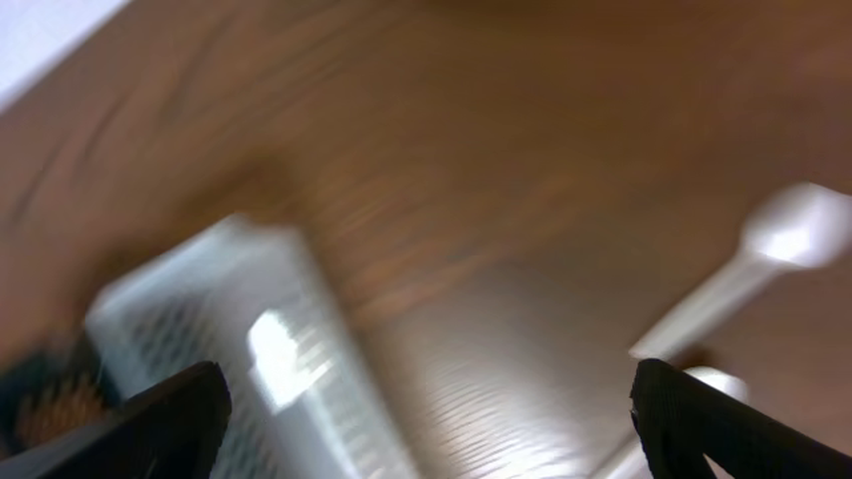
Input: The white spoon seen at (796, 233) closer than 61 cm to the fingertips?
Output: yes
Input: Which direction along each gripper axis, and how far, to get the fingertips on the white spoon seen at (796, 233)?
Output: right by 25.4 cm, down by 4.7 cm, forward by 19.7 cm
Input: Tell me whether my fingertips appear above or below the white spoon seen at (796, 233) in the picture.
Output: below
